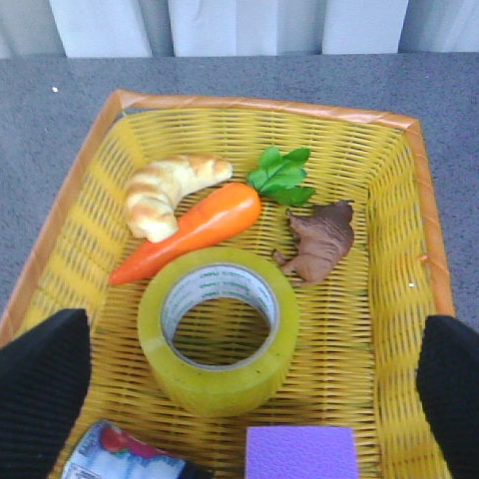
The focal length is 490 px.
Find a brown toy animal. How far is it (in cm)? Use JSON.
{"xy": [319, 241], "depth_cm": 40.6}
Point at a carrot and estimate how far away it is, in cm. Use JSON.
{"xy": [197, 227], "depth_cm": 40.6}
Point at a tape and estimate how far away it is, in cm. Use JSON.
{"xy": [219, 384], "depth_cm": 30.9}
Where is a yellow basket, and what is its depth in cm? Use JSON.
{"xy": [394, 199], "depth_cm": 42.4}
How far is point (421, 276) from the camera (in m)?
0.361
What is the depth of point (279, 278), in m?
0.360
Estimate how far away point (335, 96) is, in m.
0.567
